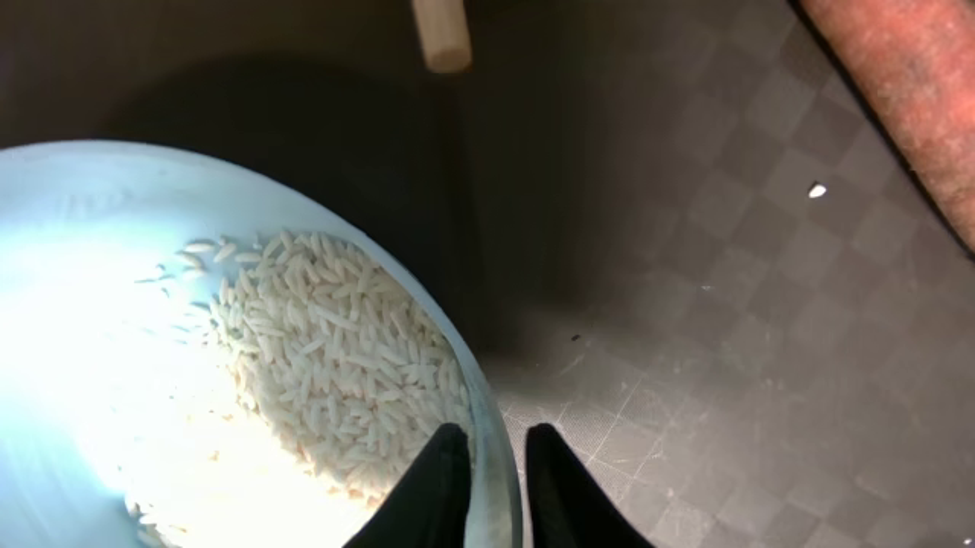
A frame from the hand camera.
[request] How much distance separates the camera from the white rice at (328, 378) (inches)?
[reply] 4.4 inches
